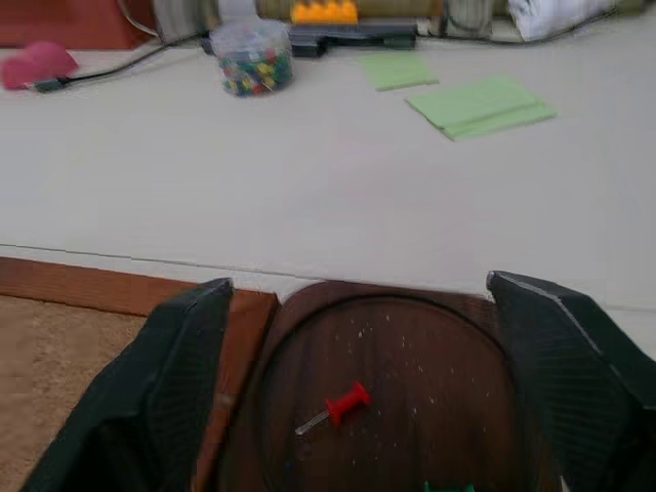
Checking: how far is the red pushpin at pixel (338,407) from my camera right now in cm?
=> 13.1
Estimate the true distance between point (180,329) and the dark brown wooden tray at pixel (411,339). In cm, please.
=> 9.9
camera to point (144,64) distance pls
In cm, please.
=> 41.3
From the camera, how far is the dark brown wooden tray at pixel (411,339) in cm?
=> 14.9
Determine whether point (180,329) or point (267,317) is closer to the camera.
=> point (180,329)
